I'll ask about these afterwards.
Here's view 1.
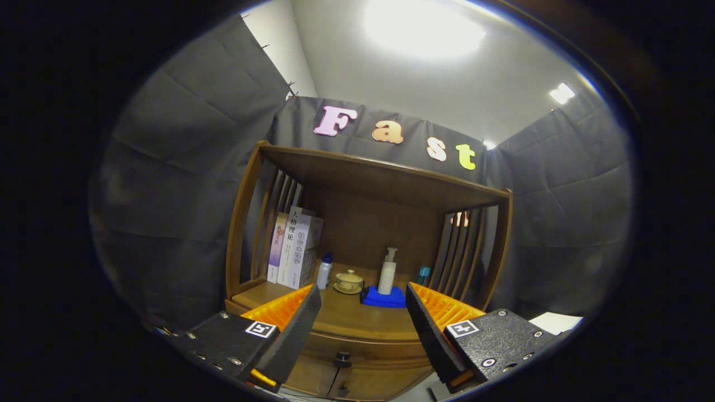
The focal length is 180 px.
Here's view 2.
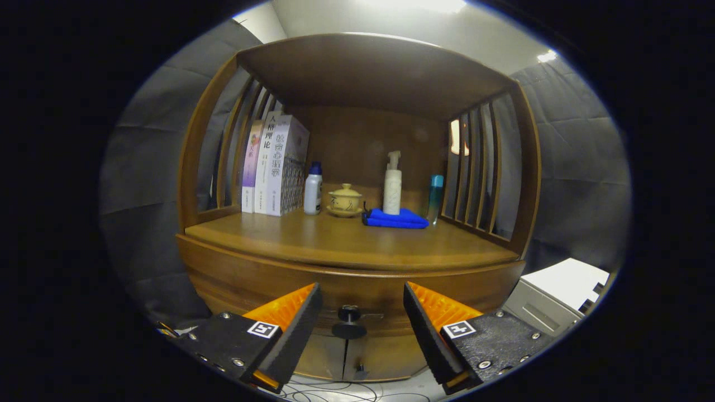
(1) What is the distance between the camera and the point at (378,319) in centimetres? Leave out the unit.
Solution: 18.2
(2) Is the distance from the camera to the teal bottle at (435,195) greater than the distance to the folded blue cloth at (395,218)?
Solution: Yep.
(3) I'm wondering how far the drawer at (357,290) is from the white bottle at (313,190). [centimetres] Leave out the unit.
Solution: 28.7
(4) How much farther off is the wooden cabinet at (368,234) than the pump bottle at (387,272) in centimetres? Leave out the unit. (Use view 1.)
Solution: 10.1
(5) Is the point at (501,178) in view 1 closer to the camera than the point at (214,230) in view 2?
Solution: Nope.
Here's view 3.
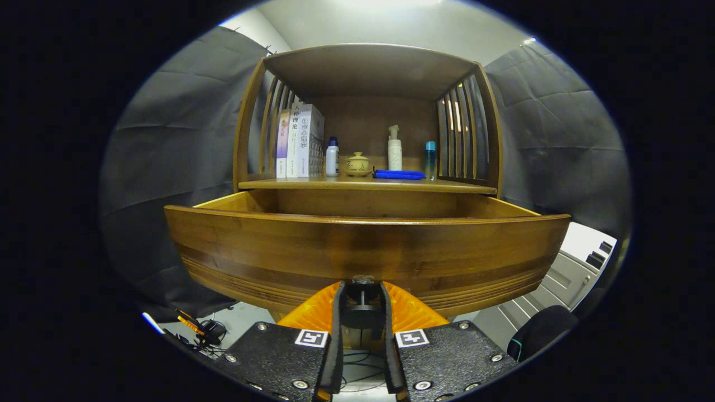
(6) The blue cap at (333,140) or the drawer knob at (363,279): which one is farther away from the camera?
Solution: blue cap
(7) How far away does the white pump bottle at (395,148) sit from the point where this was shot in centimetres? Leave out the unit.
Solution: 54.3
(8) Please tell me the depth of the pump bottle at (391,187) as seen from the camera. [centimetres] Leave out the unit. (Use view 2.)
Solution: 45.0
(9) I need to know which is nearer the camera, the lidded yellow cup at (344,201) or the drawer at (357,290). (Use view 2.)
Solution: drawer
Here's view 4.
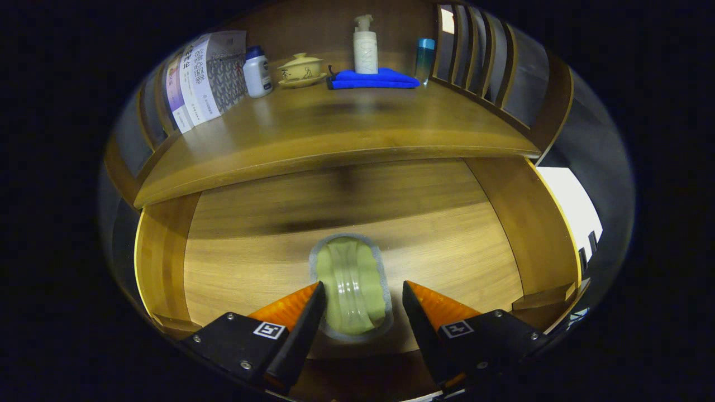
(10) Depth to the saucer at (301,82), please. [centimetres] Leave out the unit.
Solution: 22.2
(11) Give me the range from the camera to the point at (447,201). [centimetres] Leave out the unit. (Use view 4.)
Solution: 22.8
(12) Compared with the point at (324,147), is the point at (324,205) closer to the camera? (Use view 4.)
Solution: Nope.
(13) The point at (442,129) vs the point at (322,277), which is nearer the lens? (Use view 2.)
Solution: point at (322,277)
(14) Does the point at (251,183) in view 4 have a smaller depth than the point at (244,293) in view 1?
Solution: Yep.
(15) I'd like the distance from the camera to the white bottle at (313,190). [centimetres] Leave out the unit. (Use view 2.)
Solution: 40.0
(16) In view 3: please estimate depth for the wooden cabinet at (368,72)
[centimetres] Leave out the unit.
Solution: 38.4
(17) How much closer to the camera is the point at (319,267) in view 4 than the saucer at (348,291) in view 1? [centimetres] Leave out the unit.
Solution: 34.8
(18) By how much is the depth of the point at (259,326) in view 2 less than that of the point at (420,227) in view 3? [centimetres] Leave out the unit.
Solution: 7.4
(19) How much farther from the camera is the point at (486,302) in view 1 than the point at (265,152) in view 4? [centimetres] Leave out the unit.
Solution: 15.4
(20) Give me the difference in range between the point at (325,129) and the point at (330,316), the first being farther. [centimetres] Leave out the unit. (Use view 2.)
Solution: 31.7
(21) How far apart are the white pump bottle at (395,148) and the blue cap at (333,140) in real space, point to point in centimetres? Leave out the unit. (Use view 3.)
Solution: 19.5
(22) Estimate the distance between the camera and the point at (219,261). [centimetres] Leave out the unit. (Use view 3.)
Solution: 15.4
